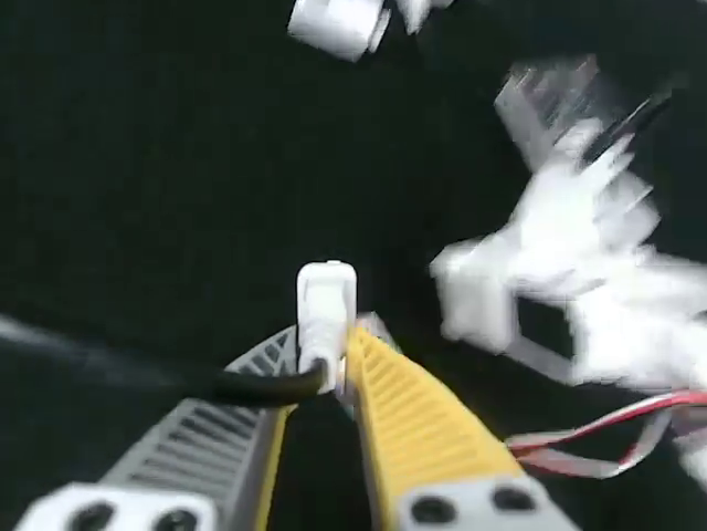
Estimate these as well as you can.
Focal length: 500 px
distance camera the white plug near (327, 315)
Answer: 121 millimetres
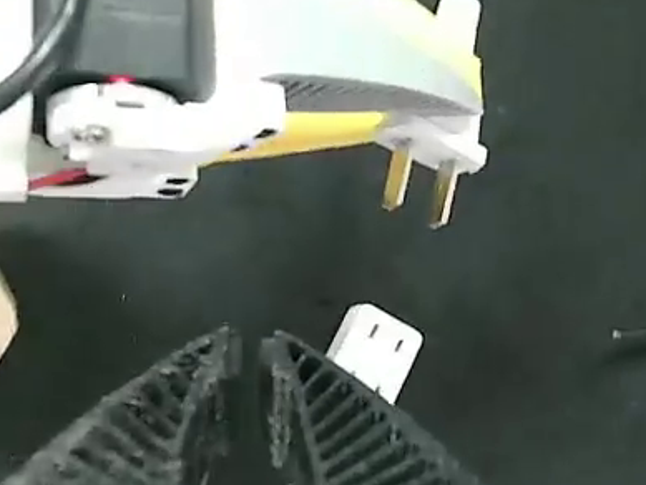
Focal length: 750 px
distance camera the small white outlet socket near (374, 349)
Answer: 312 millimetres
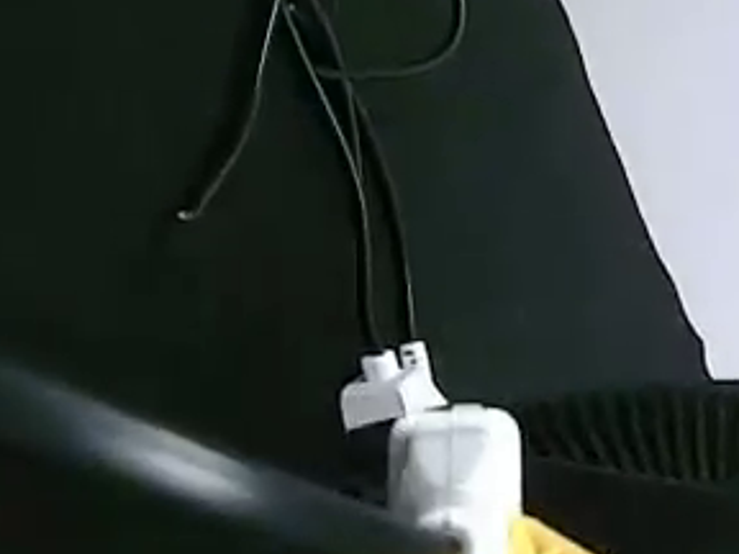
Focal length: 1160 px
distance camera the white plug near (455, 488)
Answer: 118 millimetres
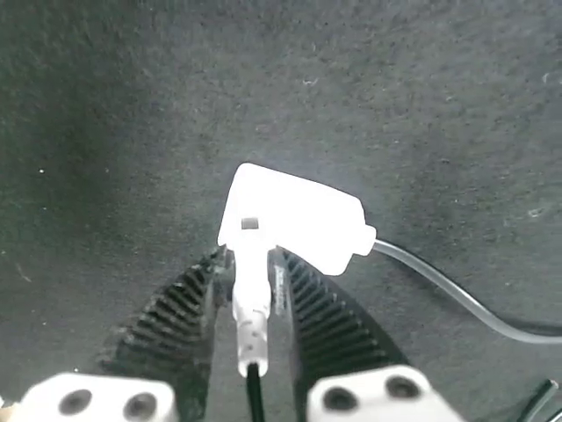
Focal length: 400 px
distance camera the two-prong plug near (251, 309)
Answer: 120 millimetres
